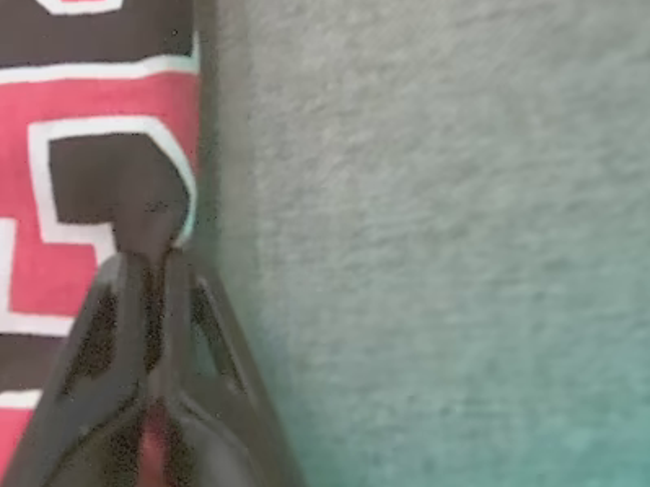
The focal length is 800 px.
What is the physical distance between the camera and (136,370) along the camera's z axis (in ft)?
0.261

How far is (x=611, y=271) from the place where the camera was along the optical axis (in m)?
0.096

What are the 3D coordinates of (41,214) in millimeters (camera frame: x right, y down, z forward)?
(-37, -4, 100)

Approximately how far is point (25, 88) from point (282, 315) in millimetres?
46

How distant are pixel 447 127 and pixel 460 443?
0.039m

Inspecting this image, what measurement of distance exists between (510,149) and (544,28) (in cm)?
1.8

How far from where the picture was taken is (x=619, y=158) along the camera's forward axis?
0.329 feet

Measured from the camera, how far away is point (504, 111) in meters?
0.107

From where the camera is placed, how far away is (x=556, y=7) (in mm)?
110

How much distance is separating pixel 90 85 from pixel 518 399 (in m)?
0.065

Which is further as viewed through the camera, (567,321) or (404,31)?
(404,31)

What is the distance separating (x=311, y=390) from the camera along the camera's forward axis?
0.100 m

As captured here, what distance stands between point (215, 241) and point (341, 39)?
0.035 meters

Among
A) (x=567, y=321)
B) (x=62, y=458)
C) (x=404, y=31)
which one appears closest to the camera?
(x=62, y=458)

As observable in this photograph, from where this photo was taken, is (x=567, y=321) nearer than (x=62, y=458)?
No

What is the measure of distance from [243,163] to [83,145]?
24 millimetres

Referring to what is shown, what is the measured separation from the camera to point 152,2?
0.110 metres

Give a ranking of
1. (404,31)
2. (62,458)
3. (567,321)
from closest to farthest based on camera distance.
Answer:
(62,458) → (567,321) → (404,31)

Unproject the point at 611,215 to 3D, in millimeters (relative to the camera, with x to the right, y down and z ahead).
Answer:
(31, -3, 98)

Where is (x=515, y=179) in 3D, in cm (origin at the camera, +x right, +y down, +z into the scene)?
(2.2, -0.8, 10.3)

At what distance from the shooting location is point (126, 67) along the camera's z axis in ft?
0.343

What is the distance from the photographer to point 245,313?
0.106 metres
